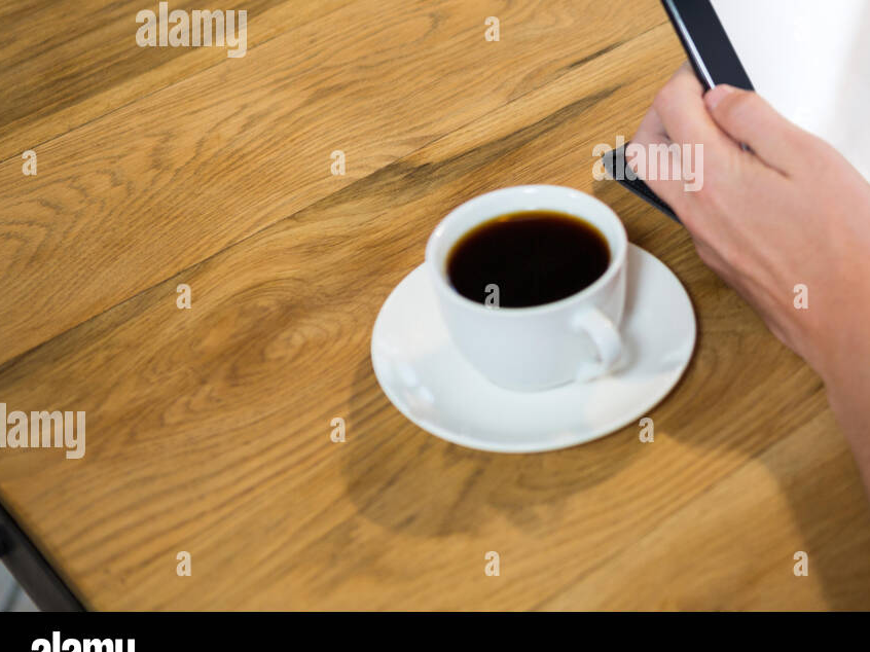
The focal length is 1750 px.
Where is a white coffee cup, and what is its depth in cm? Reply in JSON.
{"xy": [545, 324], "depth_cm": 79.2}
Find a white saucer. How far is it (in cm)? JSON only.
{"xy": [546, 410], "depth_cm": 82.6}
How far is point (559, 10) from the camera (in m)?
1.07
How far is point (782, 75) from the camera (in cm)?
87.1
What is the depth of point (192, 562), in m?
0.78
